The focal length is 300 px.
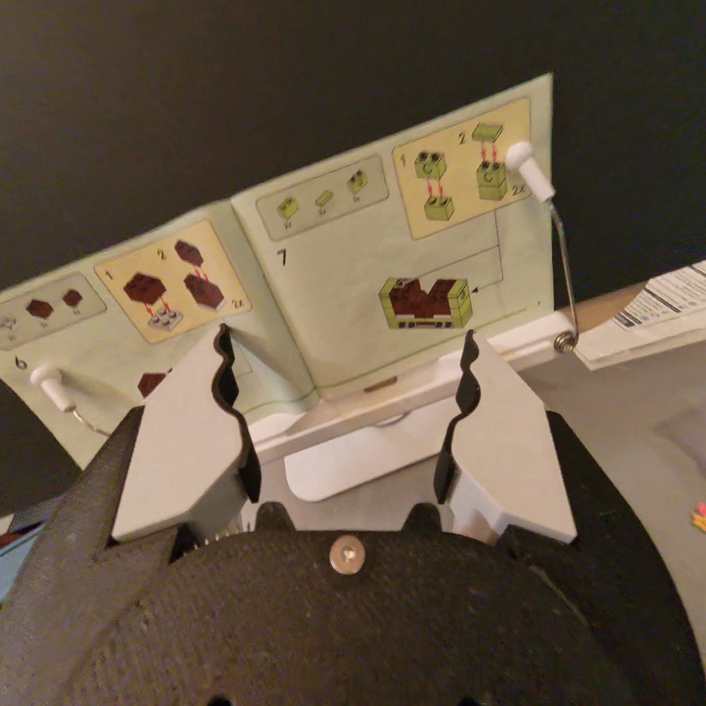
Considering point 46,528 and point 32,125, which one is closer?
point 46,528

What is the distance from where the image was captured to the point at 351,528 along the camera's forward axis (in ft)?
0.820

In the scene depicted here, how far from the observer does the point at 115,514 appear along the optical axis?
0.059 meters

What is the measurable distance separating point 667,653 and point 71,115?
199mm

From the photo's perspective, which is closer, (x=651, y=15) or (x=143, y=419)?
(x=143, y=419)

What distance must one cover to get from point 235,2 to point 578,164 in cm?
14.6

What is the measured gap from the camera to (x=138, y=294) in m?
0.126

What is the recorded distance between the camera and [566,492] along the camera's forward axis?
6.4 centimetres

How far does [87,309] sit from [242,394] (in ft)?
0.244

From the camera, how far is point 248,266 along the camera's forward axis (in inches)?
5.03

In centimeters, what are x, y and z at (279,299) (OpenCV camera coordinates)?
(-3.4, -2.5, 13.7)

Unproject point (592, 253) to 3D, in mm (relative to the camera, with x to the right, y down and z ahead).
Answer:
(122, -51, 151)

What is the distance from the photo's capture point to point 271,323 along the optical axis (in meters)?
0.139

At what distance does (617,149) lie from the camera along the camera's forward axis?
0.428 ft

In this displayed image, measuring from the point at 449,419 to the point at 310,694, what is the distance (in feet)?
0.867

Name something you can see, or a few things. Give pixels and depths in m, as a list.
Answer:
- open instruction booklet [343, 305]: 0.142 m
- white holder [382, 405]: 0.151 m
- grey table [611, 420]: 0.251 m

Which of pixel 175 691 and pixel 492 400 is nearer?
pixel 175 691

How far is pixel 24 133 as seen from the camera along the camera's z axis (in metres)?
0.103
